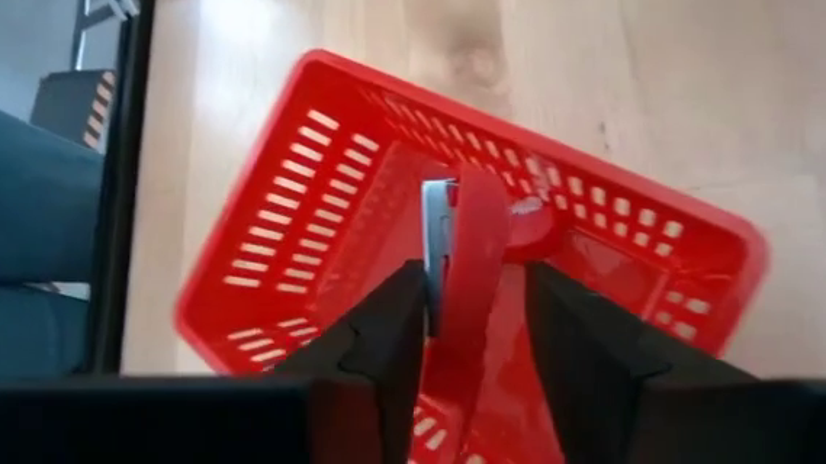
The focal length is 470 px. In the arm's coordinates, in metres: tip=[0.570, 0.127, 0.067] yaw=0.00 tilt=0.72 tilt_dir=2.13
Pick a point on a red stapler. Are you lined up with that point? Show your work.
Red stapler: pixel (472, 276)
Going straight down, the gripper lands at: (480, 282)
Error right in the image ≈ 0.006 m
Error up in the image ≈ 0.000 m
Image right, in the arm's axes = (cos(yaw), sin(yaw)) = (cos(0.00), sin(0.00)) = (1.000, 0.000)
Image up, in the arm's axes = (-sin(yaw), cos(yaw)) = (0.000, 1.000)
Move = error right × image right + error up × image up = 0.006 × (1.000, 0.000) + 0.000 × (0.000, 1.000) = (0.006, 0.000) m
Goal = tip + move = (0.570, 0.127) + (0.006, 0.000) = (0.576, 0.127) m
Distance to move = √(0.006² + 0.000²) = 0.006 m
Lined up (within 0.02 m)? 0.006 < 0.02, so yes
